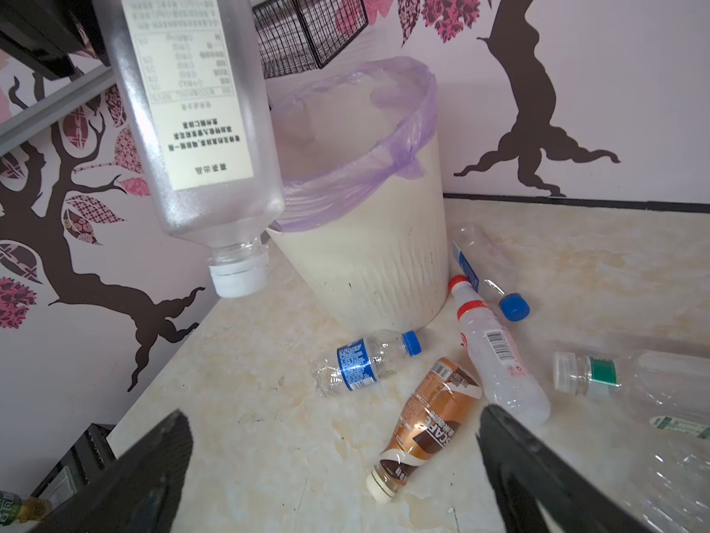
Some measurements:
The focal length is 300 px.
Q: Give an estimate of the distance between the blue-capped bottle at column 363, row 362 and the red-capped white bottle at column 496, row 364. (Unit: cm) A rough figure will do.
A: about 16 cm
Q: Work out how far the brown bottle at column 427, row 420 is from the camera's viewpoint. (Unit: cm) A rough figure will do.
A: about 33 cm
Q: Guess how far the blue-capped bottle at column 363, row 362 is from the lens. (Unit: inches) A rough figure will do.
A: about 16 in
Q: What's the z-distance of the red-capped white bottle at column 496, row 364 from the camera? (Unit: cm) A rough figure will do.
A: about 34 cm
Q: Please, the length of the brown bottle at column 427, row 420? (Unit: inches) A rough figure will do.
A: about 6 in
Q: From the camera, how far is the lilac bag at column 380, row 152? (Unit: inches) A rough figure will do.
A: about 10 in
